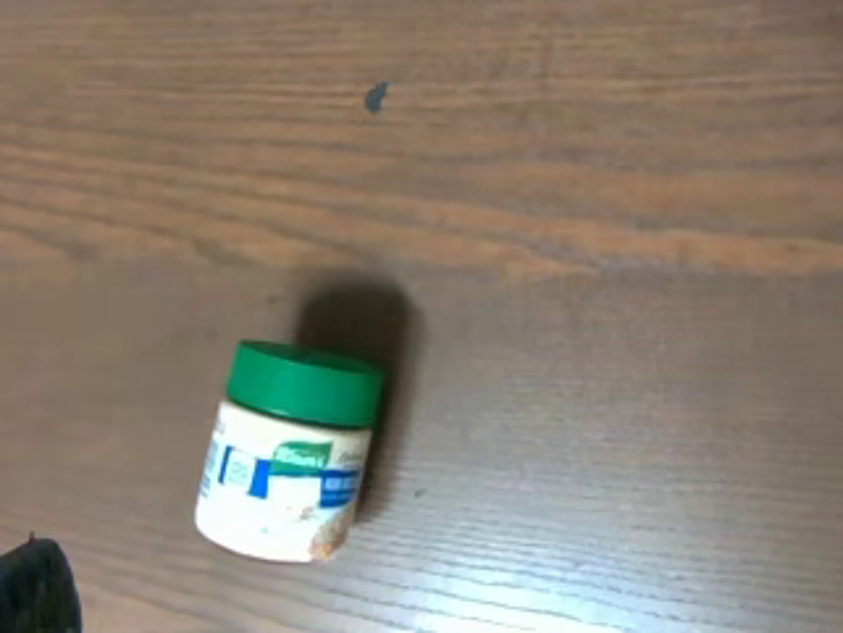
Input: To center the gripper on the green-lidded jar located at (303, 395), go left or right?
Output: left
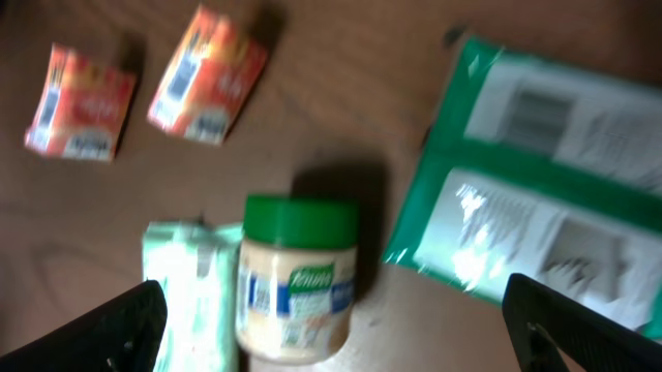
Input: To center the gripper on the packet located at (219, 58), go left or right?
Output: left
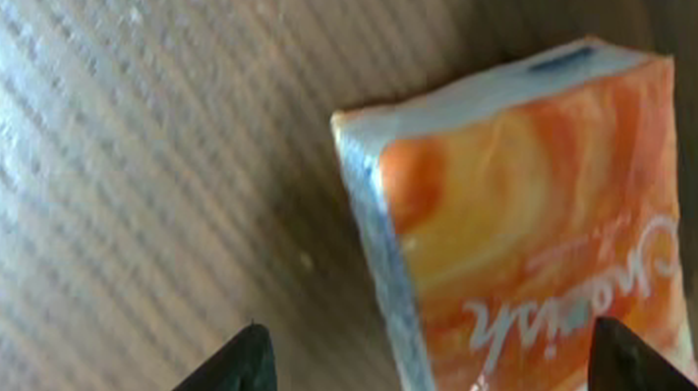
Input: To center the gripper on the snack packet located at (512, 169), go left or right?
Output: right
